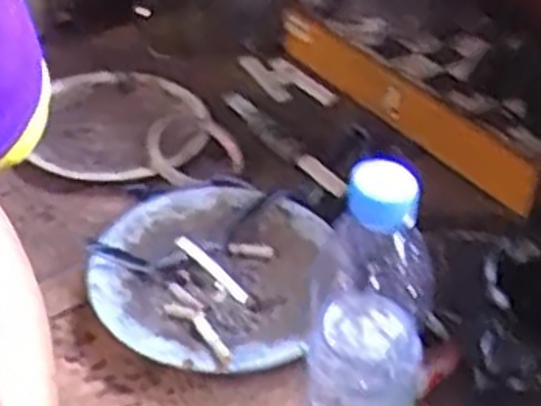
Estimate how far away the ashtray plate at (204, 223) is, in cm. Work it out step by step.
Edges: (85, 278), (310, 278)
Physical span ≈ 17.2 cm
Span in the image = 310 - 85 = 225 px
Focal length ≈ 930 px
Distance from the camera = focal length · physical span / span in the image = 930 · 17.2 / 225 = 71.1 cm
